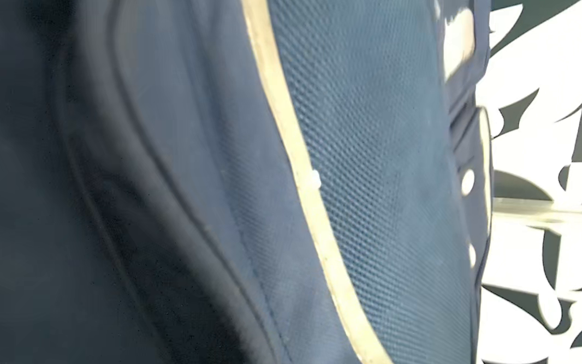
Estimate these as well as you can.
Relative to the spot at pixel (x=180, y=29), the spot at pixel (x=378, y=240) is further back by 4.7 centimetres.
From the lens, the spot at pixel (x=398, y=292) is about 12.5 centimetres away.
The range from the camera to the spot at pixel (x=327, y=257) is 10.0 centimetres.
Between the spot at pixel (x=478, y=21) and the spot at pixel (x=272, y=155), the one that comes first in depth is the spot at pixel (x=272, y=155).
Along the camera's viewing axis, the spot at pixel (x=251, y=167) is 8.1 centimetres out.
